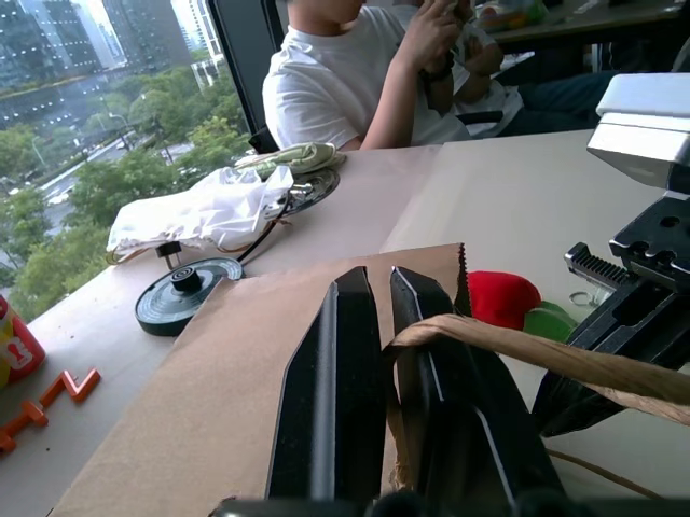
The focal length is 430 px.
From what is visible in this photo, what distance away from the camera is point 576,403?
142mm

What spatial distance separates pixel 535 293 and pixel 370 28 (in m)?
0.748

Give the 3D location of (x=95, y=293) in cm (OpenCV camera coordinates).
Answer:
(-31.1, 3.8, 52.1)

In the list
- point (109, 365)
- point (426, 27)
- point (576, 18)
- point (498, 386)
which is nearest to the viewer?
point (498, 386)

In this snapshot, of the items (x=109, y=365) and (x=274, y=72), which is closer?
(x=109, y=365)

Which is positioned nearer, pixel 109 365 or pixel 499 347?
pixel 499 347

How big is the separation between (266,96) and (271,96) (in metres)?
0.019

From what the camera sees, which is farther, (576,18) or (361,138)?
(576,18)

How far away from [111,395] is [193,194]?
30.9 centimetres

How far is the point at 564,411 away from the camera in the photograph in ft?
0.478

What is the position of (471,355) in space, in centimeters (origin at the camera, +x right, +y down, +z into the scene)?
(1.9, 1.4, 6.4)

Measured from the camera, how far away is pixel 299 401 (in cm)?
6.2

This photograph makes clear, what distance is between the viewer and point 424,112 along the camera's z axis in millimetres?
861

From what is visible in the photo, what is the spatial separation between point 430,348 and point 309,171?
633 mm

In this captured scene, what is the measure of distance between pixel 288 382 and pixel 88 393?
0.371m

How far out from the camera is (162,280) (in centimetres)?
45.5

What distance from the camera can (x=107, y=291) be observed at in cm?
51.4

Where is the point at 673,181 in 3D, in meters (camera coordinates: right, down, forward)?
(0.105, -0.026, 0.135)

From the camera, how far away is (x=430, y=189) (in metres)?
0.522

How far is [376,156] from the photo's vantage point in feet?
2.271

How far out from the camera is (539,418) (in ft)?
0.503

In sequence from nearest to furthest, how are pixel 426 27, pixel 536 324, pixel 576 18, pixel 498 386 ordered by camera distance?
pixel 498 386, pixel 536 324, pixel 426 27, pixel 576 18

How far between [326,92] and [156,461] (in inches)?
29.74
